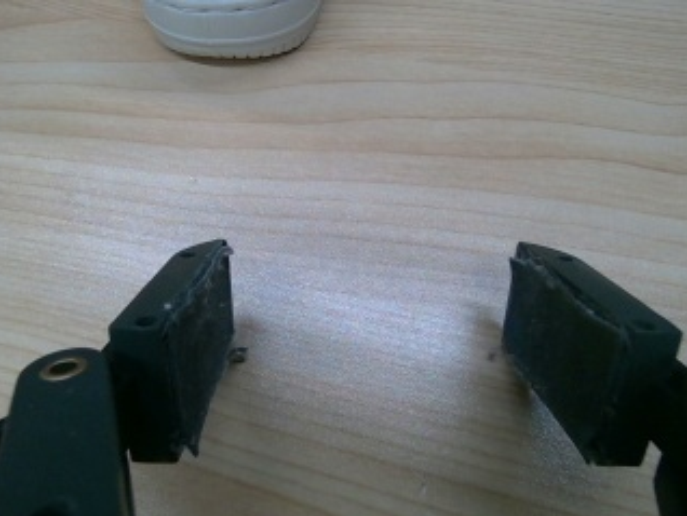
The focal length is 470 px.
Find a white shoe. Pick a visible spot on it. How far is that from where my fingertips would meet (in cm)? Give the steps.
Where the fingertips would meet: at (368, 294), depth ≈ 11.2 cm
White shoe: at (232, 26), depth ≈ 13.6 cm
Ahead = object depth − fingertip depth = 13.6 − 11.2 = 2.4 cm
Right of the fingertips ≈ -3.8 cm
Down from the fingertips ≈ -7.6 cm
Total distance = √(ahead² + right² + down²) = √(2.4² + (-3.8)² + (-7.6)²) = 8.8 cm
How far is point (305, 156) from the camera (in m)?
0.132
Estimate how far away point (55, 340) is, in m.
0.106
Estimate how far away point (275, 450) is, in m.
0.095
